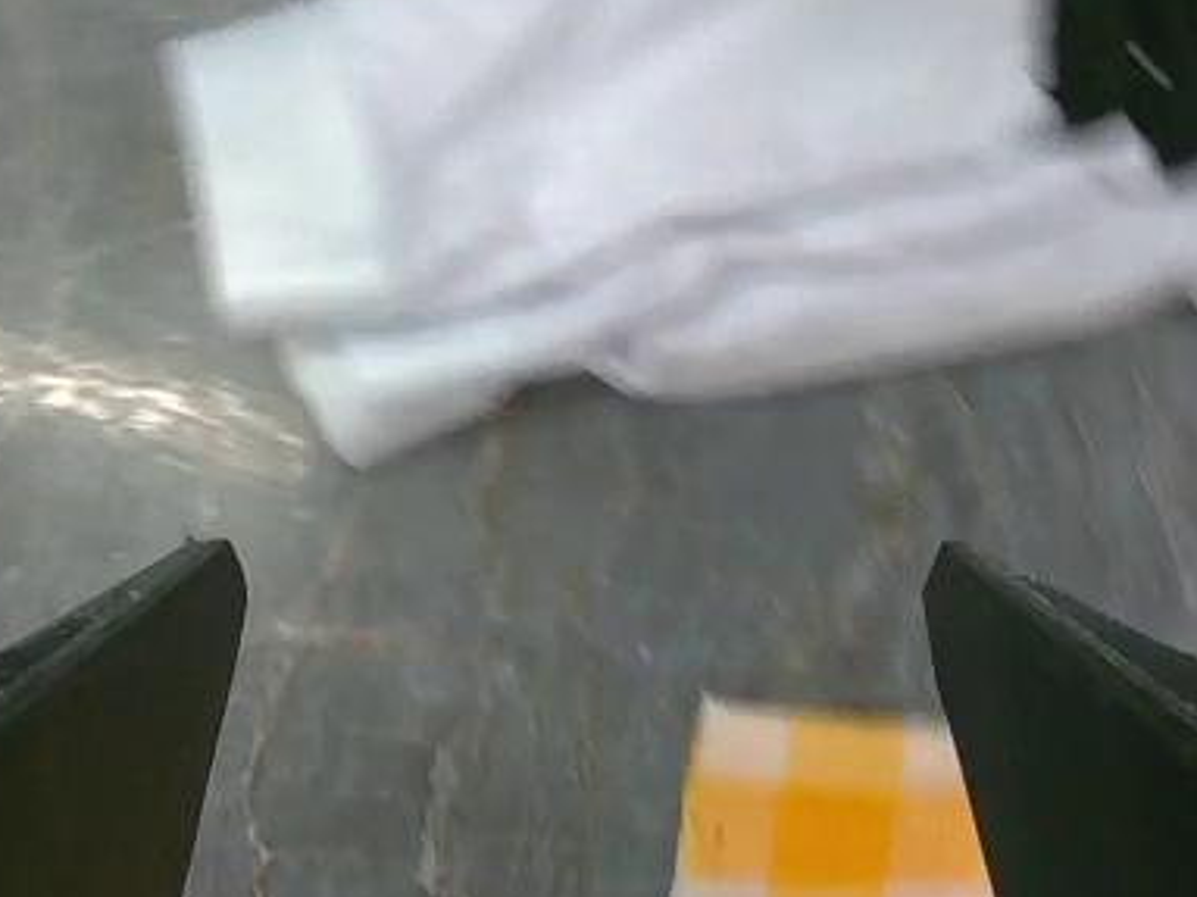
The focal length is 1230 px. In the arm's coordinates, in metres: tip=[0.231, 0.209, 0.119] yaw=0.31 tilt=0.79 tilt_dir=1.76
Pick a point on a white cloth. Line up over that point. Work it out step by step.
White cloth: pixel (717, 142)
Spot straight below the gripper: (523, 472)
Error right in the image ≈ 0.036 m
Error up in the image ≈ 0.065 m
Image right, in the arm's axes = (cos(yaw), sin(yaw)) = (cos(0.31), sin(0.31)) = (0.952, 0.305)
Image up, in the arm's axes = (-sin(yaw), cos(yaw)) = (-0.305, 0.952)
Move = error right × image right + error up × image up = 0.036 × (0.952, 0.305) + 0.065 × (-0.305, 0.952) = (0.014, 0.073) m
Target = tip + move = (0.231, 0.209) + (0.014, 0.073) = (0.245, 0.282) m
Distance to move = √(0.014² + 0.073²) = 0.074 m
Lined up before moving (within 0.02 m)? 0.074 ≥ 0.02, so no
